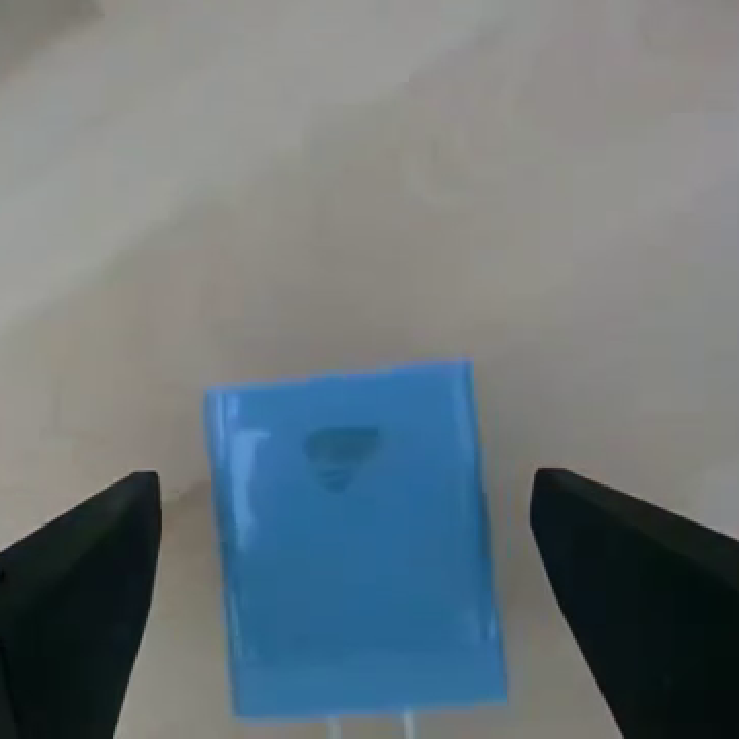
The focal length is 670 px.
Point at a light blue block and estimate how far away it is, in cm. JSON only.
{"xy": [343, 450], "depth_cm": 10.7}
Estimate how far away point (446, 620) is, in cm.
10.6
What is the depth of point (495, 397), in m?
0.132
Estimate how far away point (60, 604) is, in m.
0.070
